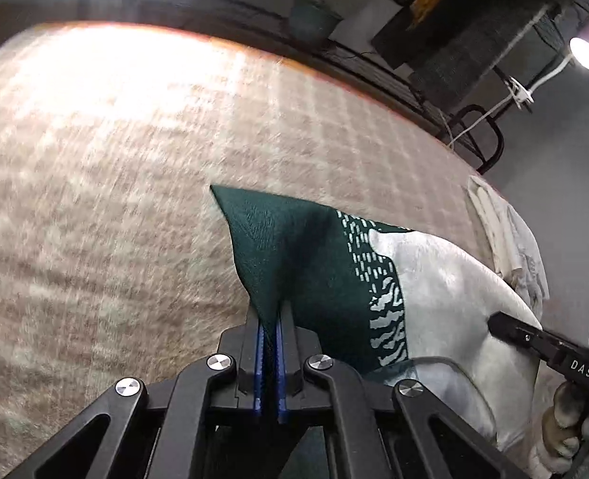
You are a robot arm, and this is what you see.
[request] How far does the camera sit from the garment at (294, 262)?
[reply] About 0.134 metres.
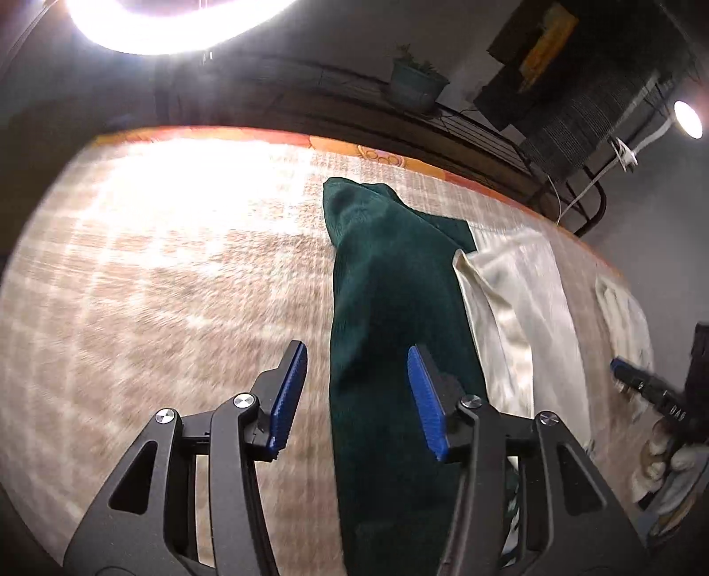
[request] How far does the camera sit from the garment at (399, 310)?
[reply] About 0.163 metres.
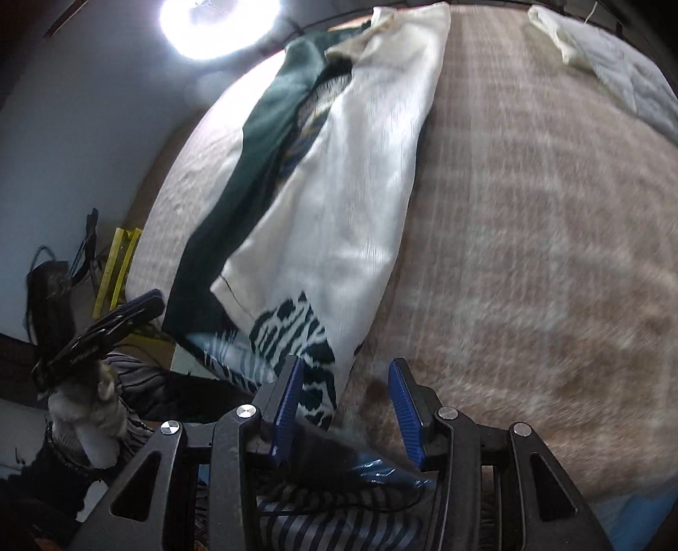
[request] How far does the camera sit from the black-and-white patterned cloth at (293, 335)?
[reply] About 0.147 metres.
